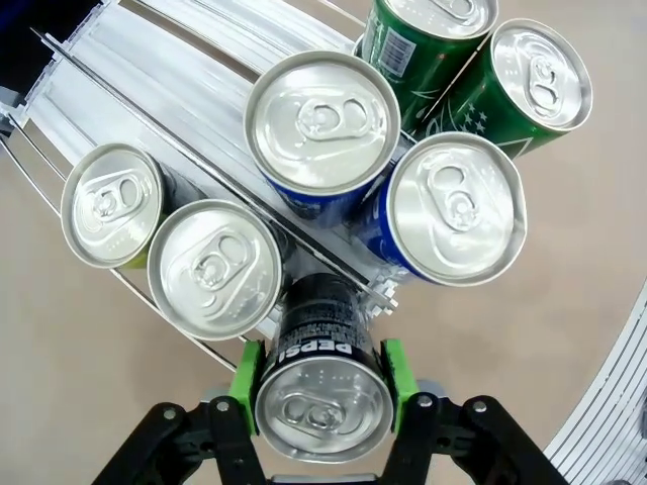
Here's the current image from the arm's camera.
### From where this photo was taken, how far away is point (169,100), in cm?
25.1

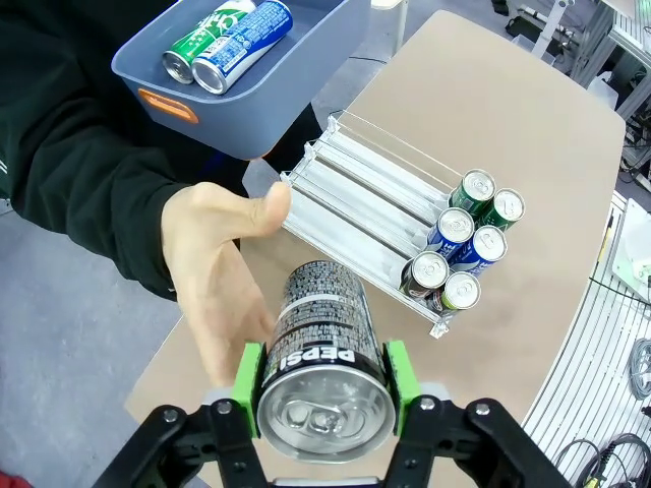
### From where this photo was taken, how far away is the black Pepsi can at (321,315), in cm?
14.0

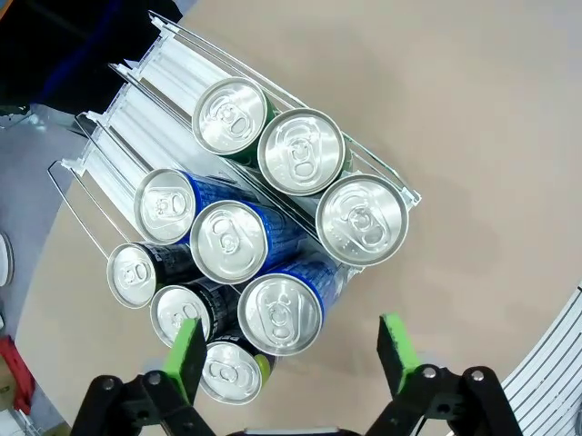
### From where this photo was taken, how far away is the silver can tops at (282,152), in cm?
18.9

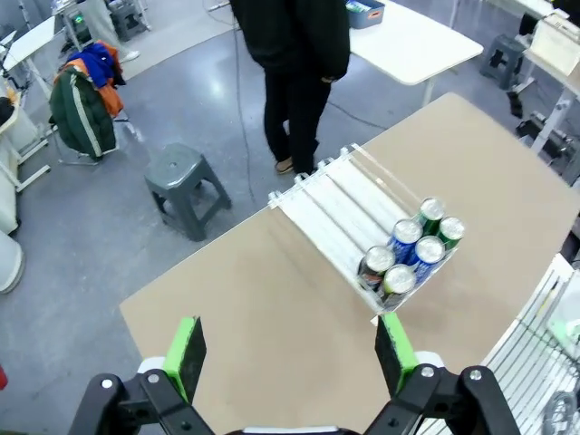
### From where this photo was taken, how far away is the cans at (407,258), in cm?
60.4

